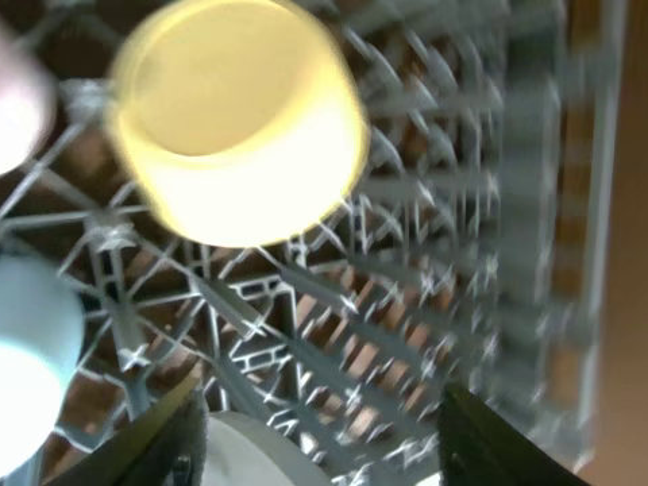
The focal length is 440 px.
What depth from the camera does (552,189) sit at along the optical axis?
341 millimetres

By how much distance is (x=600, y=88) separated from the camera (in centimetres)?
30.7

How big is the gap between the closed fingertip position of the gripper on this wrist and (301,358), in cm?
21.0

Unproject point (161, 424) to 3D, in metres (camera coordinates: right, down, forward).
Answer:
(-0.027, 0.030, 0.072)

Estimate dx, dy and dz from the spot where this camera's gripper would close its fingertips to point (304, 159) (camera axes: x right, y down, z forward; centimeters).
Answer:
(-0.6, -6.9, 8.4)

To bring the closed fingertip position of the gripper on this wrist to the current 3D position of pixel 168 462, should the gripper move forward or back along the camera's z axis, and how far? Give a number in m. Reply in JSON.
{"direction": "back", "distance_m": 0.020}

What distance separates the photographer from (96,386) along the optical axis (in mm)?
250

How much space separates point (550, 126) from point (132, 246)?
304 mm

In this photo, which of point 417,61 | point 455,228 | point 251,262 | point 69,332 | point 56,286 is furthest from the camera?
point 455,228

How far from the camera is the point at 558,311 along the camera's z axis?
0.354 metres

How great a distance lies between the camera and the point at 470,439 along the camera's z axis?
0.241ft

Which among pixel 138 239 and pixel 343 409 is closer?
pixel 138 239

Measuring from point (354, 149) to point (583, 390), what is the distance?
0.297m

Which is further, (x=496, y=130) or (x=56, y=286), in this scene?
(x=496, y=130)

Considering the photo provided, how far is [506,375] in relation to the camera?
35.9 cm

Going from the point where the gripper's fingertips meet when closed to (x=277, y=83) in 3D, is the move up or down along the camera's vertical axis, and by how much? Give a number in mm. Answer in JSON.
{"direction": "up", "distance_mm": 98}

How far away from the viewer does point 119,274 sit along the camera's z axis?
245 millimetres

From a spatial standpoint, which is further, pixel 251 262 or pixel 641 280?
pixel 641 280

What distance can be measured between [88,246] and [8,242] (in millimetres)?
36

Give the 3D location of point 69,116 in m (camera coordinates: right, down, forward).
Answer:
(-0.133, -0.066, 0.224)

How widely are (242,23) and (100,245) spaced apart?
13.9 centimetres

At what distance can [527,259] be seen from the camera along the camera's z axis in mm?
357

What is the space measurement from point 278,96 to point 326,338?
0.197m

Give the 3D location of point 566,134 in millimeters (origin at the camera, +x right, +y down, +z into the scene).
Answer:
(181, -81, 329)

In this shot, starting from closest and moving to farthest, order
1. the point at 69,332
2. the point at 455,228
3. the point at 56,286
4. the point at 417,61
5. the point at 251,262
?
the point at 69,332 < the point at 56,286 < the point at 251,262 < the point at 417,61 < the point at 455,228

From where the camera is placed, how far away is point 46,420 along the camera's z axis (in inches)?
6.14

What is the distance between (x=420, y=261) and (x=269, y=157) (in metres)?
0.204
